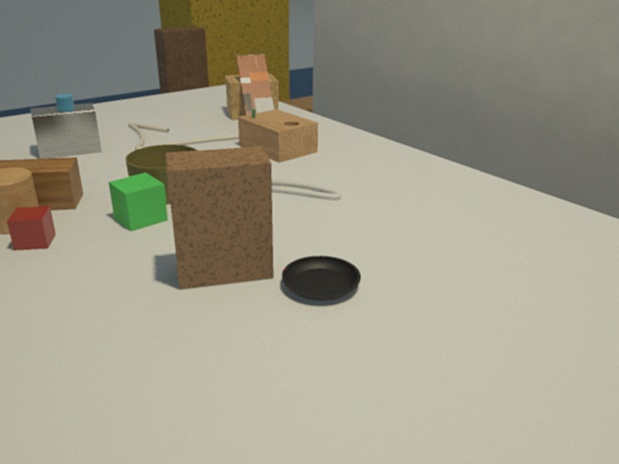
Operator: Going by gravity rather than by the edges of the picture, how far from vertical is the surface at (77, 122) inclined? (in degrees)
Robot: 0 degrees
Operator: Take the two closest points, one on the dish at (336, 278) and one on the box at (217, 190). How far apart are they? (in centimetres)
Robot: 0.8 cm
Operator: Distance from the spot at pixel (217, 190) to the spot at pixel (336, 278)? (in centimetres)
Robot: 11.5 cm
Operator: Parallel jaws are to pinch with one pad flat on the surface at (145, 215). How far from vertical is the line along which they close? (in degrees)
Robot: 90 degrees
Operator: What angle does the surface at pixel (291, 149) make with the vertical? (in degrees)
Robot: 0 degrees
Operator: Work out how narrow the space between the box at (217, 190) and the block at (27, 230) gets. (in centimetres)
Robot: 11.7 cm
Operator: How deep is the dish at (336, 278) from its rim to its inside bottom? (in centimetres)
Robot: 0.7 cm
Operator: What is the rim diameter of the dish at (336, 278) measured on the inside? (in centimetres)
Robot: 5.5 cm
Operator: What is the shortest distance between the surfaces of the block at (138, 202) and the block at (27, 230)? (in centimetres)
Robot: 5.4 cm
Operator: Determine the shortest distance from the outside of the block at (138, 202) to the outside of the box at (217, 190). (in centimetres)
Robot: 8.0 cm
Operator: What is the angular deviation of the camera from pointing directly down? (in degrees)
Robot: 63 degrees
